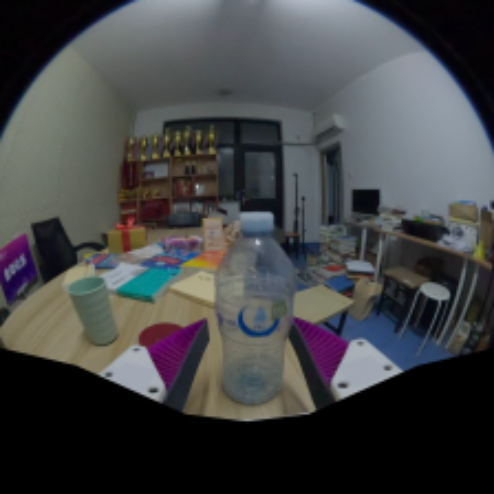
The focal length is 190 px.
(1) width check, the bottle located at (256, 283) vs 0.07 meters: is it wider
Solution: no
(2) How long would a straight line from the bottle located at (256, 283) to the pale green cup located at (89, 296) be, in m?
Solution: approx. 0.252 meters
(3) What's the distance to the monitor located at (364, 201) from the camera position, in m?
Solution: approx. 2.158 meters
